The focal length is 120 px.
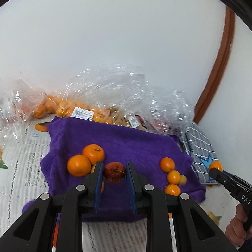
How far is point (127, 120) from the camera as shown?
359 mm

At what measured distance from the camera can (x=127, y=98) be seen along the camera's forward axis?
15.39 inches

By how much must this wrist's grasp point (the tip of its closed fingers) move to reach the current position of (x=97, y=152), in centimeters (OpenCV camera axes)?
(-3.9, 0.4, 7.8)

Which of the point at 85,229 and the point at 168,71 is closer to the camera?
the point at 85,229

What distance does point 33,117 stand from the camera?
0.240 metres

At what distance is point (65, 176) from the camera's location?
16.0cm

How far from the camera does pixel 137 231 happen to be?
0.139 metres

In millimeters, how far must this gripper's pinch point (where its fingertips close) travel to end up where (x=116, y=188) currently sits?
96

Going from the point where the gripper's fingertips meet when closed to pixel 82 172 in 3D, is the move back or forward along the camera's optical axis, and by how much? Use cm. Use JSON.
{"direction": "forward", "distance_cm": 4.3}

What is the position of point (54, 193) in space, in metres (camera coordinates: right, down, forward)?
(-0.091, 0.086, 0.115)

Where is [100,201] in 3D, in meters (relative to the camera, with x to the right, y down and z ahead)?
(-0.038, 0.120, 0.161)

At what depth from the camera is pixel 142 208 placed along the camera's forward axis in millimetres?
63

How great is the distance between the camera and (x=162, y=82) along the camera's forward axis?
1.590ft

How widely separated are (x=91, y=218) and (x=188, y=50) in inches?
26.48

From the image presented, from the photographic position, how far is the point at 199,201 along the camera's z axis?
0.707ft

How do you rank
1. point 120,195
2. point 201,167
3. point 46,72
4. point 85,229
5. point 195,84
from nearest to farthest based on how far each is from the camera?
point 85,229
point 120,195
point 46,72
point 201,167
point 195,84

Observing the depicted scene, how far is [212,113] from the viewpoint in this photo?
580mm

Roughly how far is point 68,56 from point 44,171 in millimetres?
335

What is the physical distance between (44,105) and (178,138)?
17.74 inches

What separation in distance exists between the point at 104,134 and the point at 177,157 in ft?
0.729

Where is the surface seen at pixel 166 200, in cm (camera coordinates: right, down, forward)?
(2.9, 5.0, 6.7)

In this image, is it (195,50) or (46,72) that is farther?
(195,50)

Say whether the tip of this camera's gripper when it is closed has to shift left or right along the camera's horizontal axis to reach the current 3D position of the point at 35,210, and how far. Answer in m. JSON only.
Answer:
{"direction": "left", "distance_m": 0.041}

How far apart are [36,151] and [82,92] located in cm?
21.4

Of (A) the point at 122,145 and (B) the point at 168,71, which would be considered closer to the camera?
(A) the point at 122,145

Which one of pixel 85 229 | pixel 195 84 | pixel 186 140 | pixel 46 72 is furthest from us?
pixel 195 84

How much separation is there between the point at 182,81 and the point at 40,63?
60.2 cm
